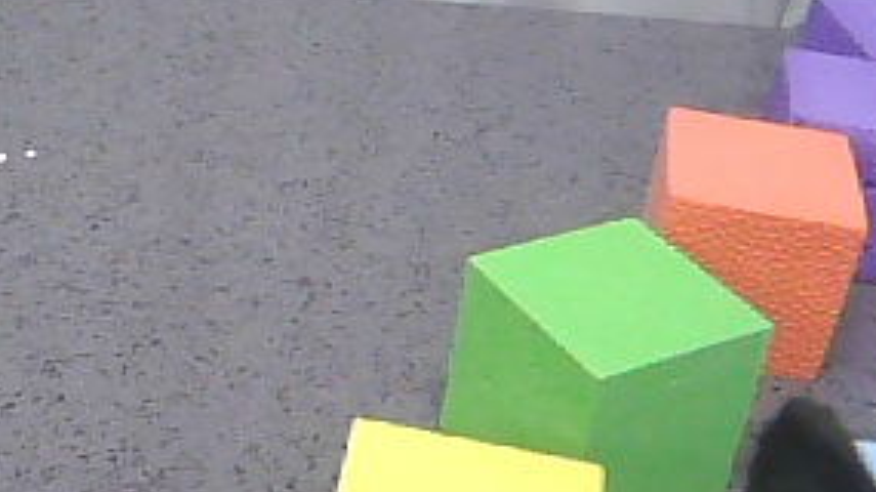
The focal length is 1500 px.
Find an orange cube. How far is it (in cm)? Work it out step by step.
Location: (757, 201)
Endpoints: (652, 223), (854, 263)
Apparent span = √((854 − 652)² + (263 − 223)²) = 206 px
True span ≈ 6.1 cm
Distance = focal length × true span ÷ apparent span = 1500 × 6.1 ÷ 206 = 44.4 cm
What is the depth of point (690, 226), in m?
0.461
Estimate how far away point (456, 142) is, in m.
0.603
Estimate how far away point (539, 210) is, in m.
0.564
